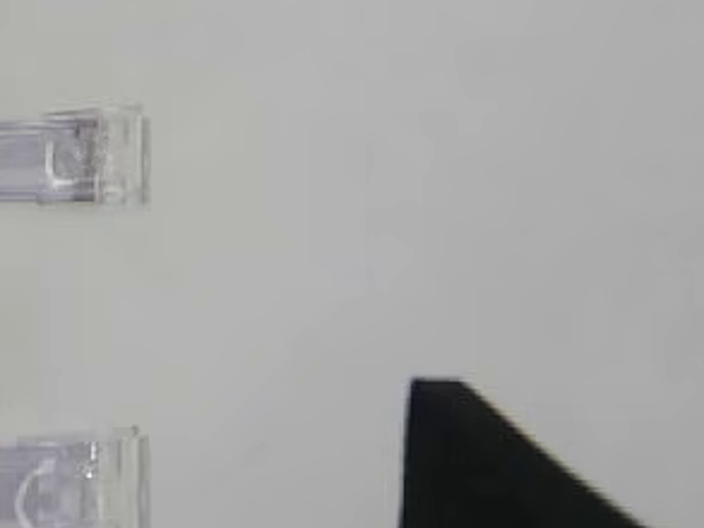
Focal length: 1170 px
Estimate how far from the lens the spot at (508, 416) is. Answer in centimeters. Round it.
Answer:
36 centimeters
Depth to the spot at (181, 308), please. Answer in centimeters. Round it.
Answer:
37 centimeters
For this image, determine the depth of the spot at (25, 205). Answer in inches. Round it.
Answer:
15 inches
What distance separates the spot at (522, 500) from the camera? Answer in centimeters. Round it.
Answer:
9 centimeters
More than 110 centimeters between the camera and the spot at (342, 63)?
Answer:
no
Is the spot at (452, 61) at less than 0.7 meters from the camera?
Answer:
yes
